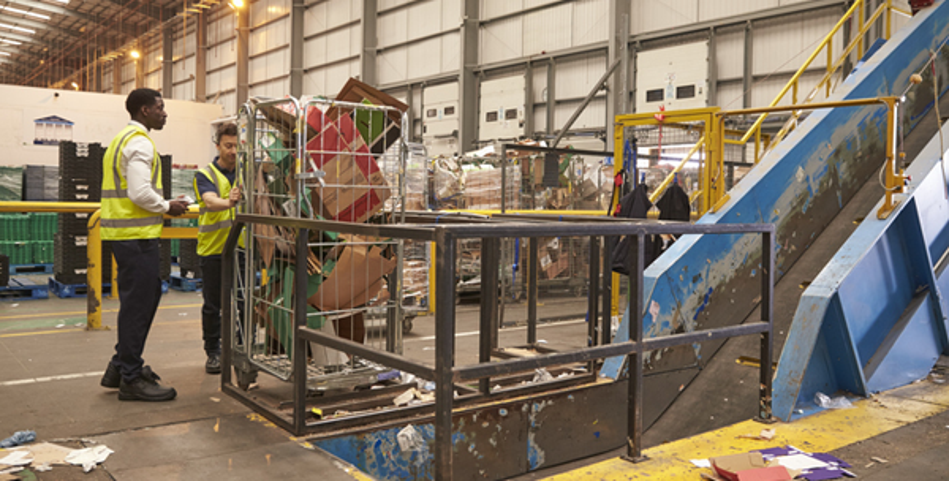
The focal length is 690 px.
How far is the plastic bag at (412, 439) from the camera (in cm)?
377.0
